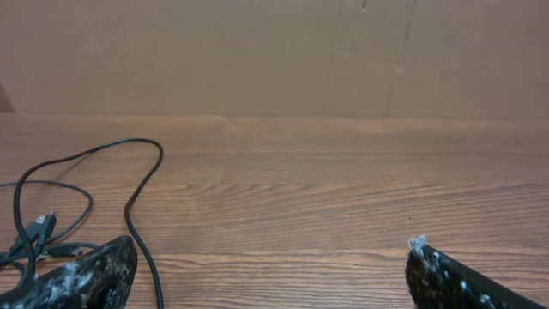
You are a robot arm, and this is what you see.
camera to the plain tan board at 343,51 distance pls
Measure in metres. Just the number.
0.562
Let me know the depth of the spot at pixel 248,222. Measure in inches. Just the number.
13.3
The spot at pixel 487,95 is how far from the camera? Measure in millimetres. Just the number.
626
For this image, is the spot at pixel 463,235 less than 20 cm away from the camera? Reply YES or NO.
NO
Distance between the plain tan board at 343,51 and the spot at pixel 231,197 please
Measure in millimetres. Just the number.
381
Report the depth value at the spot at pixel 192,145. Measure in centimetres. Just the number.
49.3
